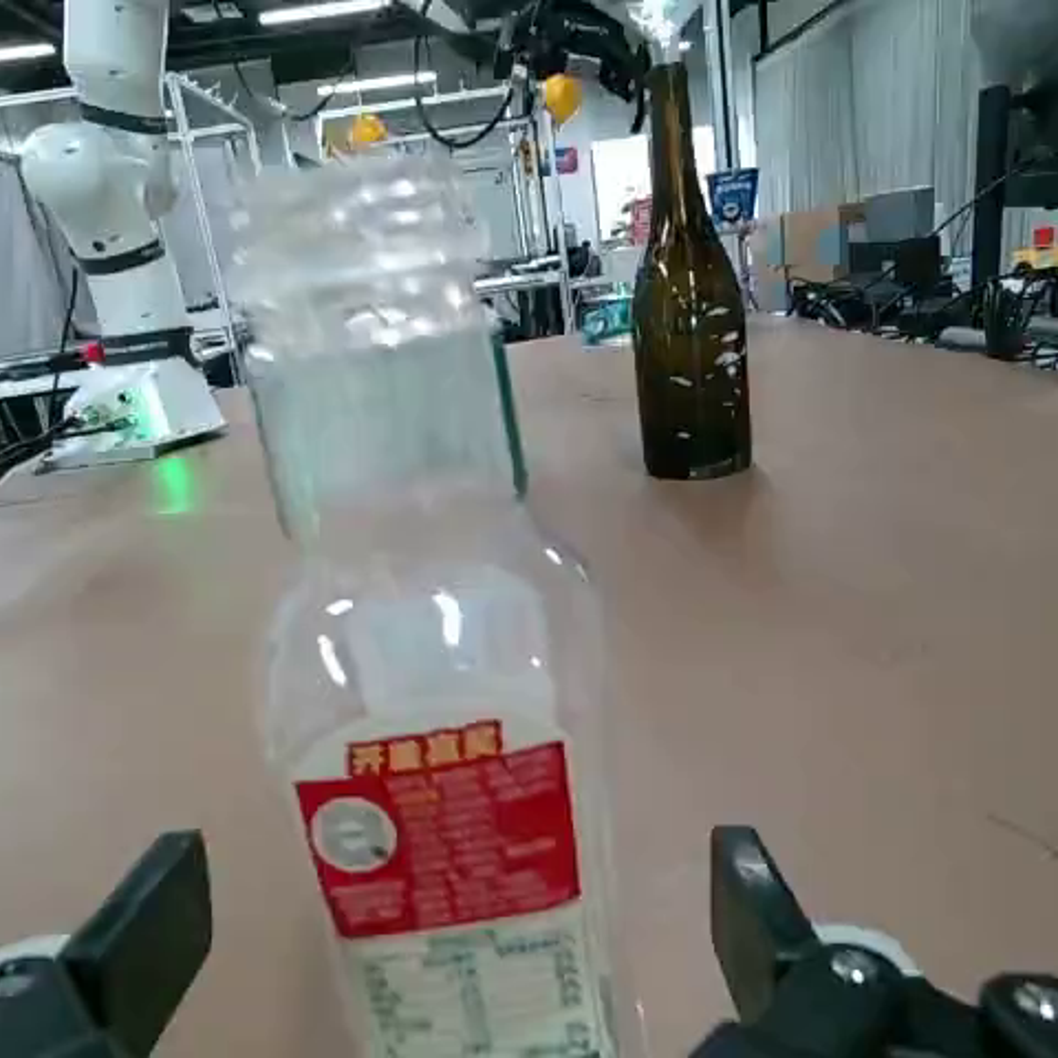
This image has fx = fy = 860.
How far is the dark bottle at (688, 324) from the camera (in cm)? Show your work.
Actual span ≈ 29.2 cm
Endpoints: (672, 65), (698, 476)
Span in the image = √((698 − 672)² + (476 − 65)²) = 412 px
Depth = focal length × actual span / span in the image = 860 × 29.2 / 412 = 61.0 cm
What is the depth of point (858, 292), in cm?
141.7
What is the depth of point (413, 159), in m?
0.127
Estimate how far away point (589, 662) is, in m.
0.385
